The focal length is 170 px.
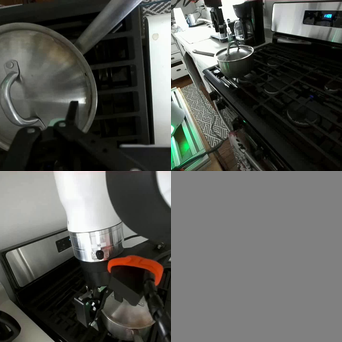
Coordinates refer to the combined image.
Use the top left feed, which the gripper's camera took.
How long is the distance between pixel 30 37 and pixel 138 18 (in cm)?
18.9

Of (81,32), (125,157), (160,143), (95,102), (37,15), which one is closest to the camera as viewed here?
(125,157)

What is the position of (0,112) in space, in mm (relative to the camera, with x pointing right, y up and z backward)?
(-121, -39, -254)

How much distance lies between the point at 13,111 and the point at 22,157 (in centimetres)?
12.8

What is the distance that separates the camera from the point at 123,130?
38.8cm

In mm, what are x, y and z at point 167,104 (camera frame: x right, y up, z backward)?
(176, -41, -367)

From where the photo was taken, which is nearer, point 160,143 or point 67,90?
point 67,90

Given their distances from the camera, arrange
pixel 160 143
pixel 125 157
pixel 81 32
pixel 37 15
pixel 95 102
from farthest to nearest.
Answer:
pixel 160 143 > pixel 81 32 > pixel 37 15 > pixel 95 102 > pixel 125 157

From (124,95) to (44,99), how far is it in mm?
183

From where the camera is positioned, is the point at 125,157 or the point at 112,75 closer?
the point at 125,157

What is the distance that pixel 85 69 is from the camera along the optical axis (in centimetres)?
22.7

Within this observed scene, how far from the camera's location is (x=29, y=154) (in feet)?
0.29

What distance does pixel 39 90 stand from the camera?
0.24 meters

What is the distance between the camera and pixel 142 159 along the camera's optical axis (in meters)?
0.08

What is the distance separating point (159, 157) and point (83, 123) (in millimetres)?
164

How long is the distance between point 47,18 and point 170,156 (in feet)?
1.00

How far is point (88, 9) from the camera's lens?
310 mm

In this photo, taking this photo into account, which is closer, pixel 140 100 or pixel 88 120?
pixel 88 120

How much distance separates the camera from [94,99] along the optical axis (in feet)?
0.77

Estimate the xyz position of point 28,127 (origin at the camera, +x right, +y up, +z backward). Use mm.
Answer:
(-35, -26, -108)

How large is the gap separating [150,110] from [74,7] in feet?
0.85

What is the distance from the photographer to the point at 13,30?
0.23 m

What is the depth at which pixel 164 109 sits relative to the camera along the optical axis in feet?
1.21
